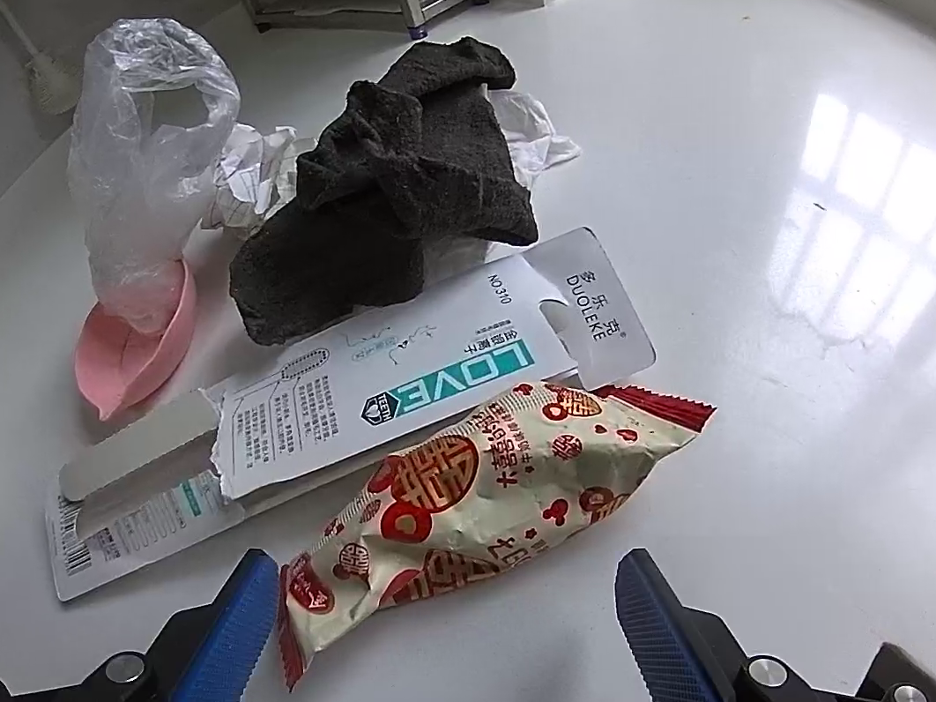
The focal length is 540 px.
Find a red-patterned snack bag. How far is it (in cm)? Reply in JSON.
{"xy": [544, 460], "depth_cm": 12.2}
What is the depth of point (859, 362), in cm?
14.6
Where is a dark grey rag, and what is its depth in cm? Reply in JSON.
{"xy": [412, 166], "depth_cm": 13.3}
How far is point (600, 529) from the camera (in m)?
0.145
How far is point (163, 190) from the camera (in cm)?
16.0
